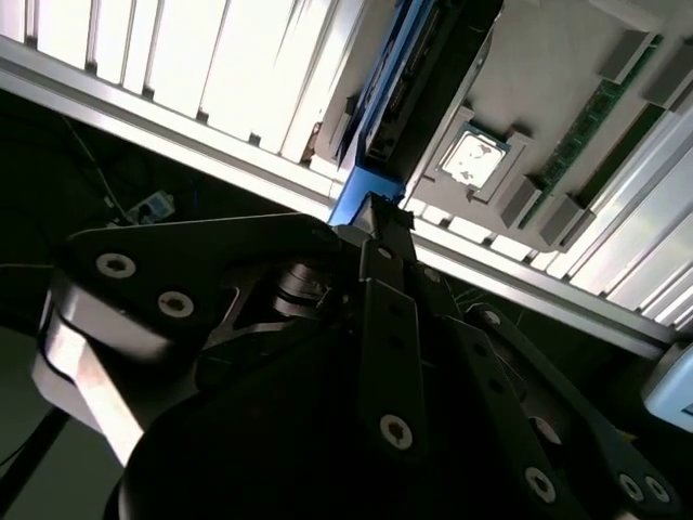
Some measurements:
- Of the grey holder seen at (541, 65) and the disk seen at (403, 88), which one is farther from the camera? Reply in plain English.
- Looks like the grey holder.
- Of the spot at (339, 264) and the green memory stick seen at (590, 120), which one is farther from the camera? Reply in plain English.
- Looks like the green memory stick seen at (590, 120).
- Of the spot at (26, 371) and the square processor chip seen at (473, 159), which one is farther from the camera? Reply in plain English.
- Looks like the spot at (26, 371).
